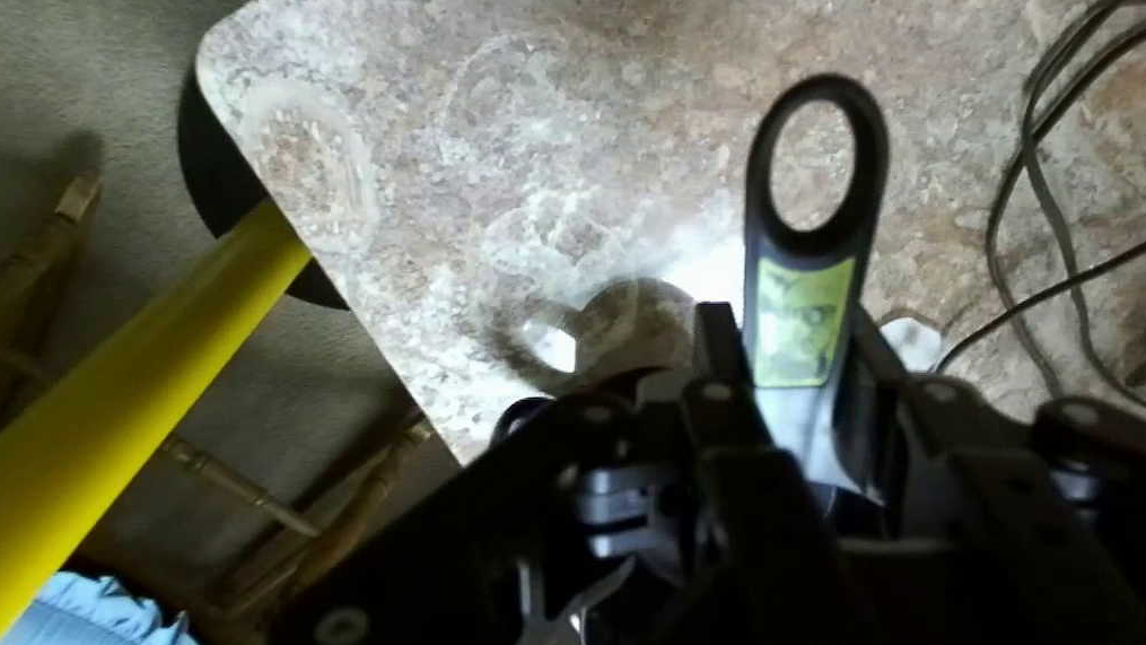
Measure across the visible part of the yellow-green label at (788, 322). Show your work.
Physical span: about 1.5 cm
Endpoints: (755, 322), (839, 323)
Apparent span = sqrt((839 - 755)^2 + (323 - 322)^2) = 84 px
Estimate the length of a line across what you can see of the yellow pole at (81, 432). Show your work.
Physical span: about 6.2 cm
Endpoints: (41, 399), (132, 475)
Apparent span = sqrt((132 - 41)^2 + (475 - 399)^2) = 119 px
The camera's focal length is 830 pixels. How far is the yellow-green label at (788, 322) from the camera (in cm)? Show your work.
Distance from the camera = focal length * physical span / apparent span = 830 * 1.5 / 84 = 14.8 cm
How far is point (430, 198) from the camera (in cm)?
35.3
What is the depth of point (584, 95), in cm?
33.5
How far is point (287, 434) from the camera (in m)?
1.068
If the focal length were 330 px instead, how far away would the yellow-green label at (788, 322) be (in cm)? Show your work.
Distance from the camera = focal length * physical span / apparent span = 330 * 1.5 / 84 = 5.9 cm
